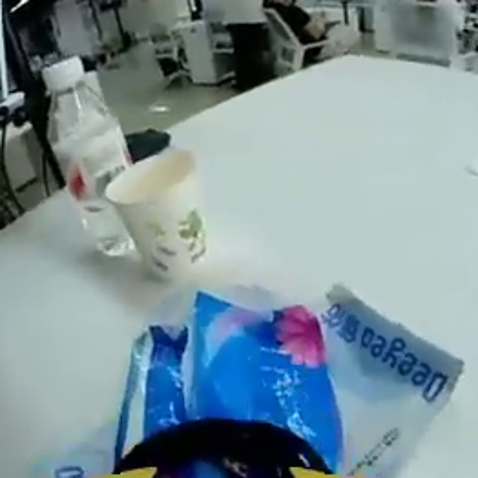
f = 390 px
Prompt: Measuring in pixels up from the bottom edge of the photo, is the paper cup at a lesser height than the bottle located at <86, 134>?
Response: yes

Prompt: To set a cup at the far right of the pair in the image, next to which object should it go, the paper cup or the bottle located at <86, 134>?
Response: the paper cup

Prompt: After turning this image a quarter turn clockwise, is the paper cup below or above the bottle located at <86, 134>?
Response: below

